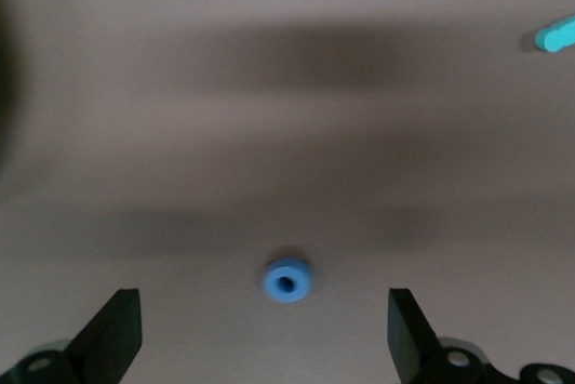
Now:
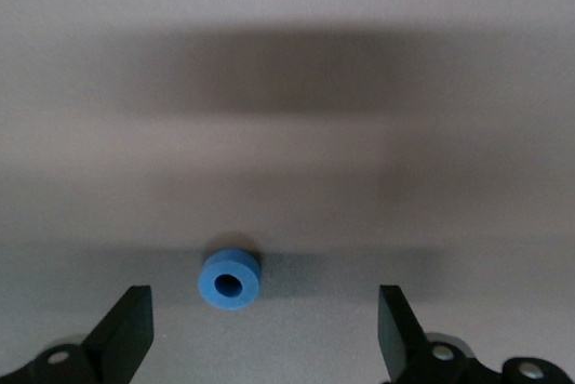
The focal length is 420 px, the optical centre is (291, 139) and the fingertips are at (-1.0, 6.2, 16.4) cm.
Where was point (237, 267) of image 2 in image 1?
[291, 271]
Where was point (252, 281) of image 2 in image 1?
[303, 281]
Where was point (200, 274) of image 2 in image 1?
[265, 276]
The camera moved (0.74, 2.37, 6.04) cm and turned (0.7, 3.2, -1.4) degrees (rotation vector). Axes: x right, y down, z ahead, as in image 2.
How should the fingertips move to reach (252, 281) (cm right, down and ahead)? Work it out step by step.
Match in image 1: (303, 281)
Lens distortion: small
With the camera's turn undone = (303, 281) rotated by (-0.7, -3.2, 1.4) degrees = (276, 287)
Disparity in x = 276 - 252 = 24 px
Pixels from centre = 276 - 291 = -15 px
Depth = (focal length * move right - pixels from centre * move ahead) / disparity = (420 * 0.74 - (-15) * 6.04) / 24 = (310.8 - (-90.6)) / 24 = 401.4 / 24 = 16.7 cm
Right of the camera = (x - centre x) * depth / focal length = (252 - 291) * 16.7 / 420 = -1.6 cm
Down from the camera = (y - centre y) * depth / focal length = (281 - 139) * 16.7 / 420 = 5.6 cm
From the fingertips = (right, down, depth) - fingertips = (-1.6, 5.6, 16.7) - (-1.0, 6.2, 16.4) = (-0.6, -0.6, 0.3) cm
Between the fingers? yes
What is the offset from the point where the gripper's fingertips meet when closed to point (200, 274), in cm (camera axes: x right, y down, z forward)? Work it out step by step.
Match in image 1: (265, 276)
Lens distortion: small
With the camera's turn undone = (265, 276) rotated by (-0.7, -3.2, 1.4) degrees = (238, 281)
Disparity in x = 238 - 200 = 38 px
Pixels from centre = 238 - 291 = -53 px
Depth = (focal length * move right - pixels from centre * move ahead) / disparity = (420 * 0.74 - (-53) * 6.04) / 38 = (310.8 - (-320.12)) / 38 = 630.92 / 38 = 16.6 cm
Right of the camera = (x - centre x) * depth / focal length = (200 - 291) * 16.6 / 420 = -3.6 cm
Down from the camera = (y - centre y) * depth / focal length = (274 - 139) * 16.6 / 420 = 5.3 cm
From the fingertips = (right, down, depth) - fingertips = (-3.6, 5.3, 16.6) - (-1.0, 6.2, 16.4) = (-2.6, -0.9, 0.2) cm
Between the fingers? maybe
